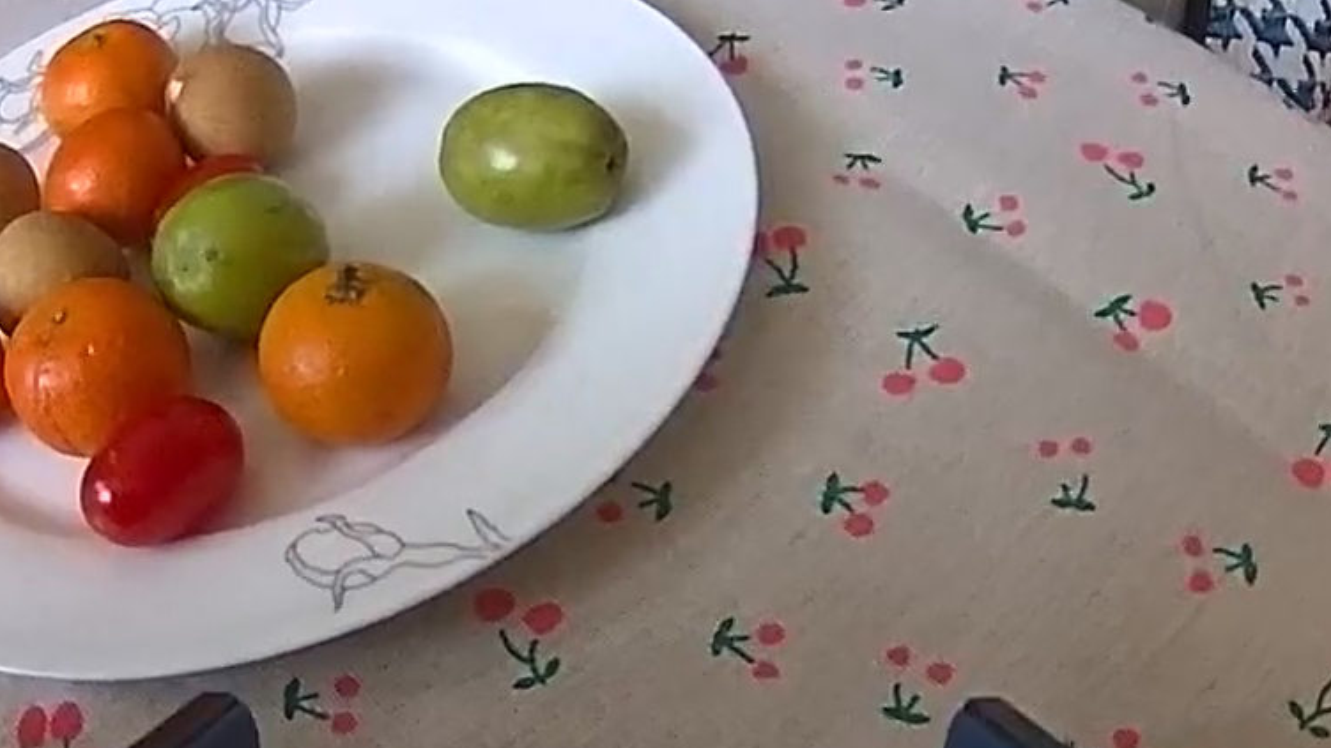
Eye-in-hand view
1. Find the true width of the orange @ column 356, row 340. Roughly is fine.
3 centimeters.
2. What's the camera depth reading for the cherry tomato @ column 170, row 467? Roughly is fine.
20 centimeters.
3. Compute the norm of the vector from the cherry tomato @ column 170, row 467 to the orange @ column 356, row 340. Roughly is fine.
4 centimeters.
